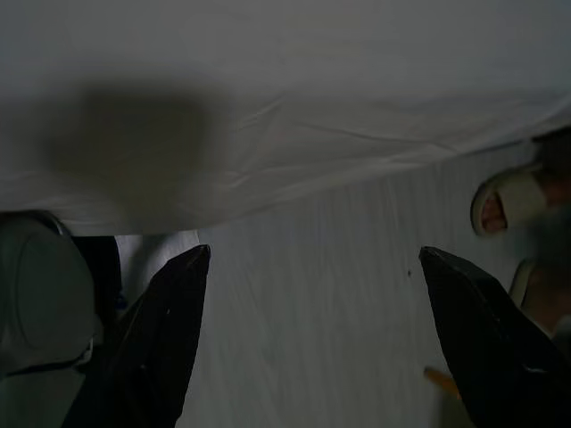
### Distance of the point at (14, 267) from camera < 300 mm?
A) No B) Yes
B) Yes

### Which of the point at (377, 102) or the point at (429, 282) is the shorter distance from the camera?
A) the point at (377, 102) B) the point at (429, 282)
B) the point at (429, 282)

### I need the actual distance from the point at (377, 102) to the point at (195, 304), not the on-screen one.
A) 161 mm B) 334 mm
A) 161 mm

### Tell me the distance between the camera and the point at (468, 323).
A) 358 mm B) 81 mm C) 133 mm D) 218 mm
B) 81 mm

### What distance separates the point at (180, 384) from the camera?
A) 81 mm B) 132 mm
A) 81 mm

